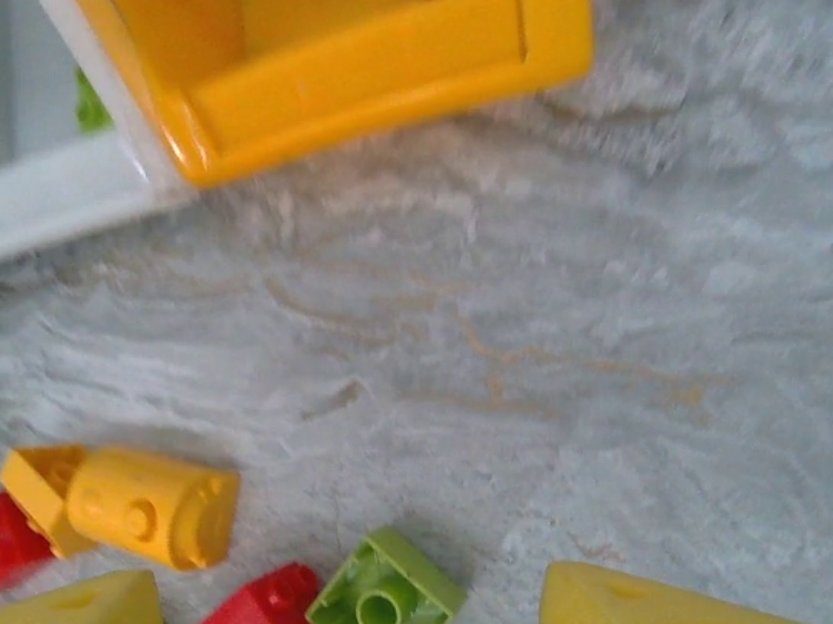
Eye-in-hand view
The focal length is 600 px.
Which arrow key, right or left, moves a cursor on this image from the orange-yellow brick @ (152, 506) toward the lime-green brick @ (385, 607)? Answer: right
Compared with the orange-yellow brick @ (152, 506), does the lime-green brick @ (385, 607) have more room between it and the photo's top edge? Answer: yes
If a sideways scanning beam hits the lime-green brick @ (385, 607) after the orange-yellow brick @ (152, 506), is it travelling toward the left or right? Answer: right
